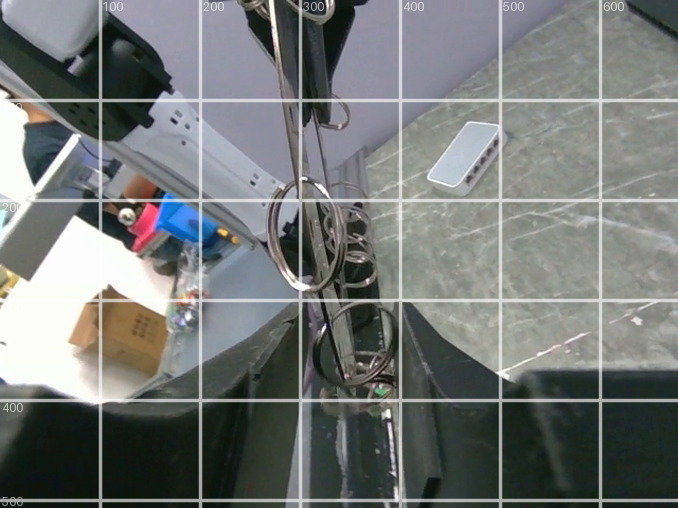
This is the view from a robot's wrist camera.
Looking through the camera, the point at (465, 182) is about 0.585 m away.
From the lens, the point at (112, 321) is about 2.924 m away.
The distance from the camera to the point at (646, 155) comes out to 0.431 m.
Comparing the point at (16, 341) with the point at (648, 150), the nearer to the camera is the point at (648, 150).
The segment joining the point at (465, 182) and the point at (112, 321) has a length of 2.854 m.
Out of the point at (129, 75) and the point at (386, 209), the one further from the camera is the point at (386, 209).
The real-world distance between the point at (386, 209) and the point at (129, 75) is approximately 0.388 m.
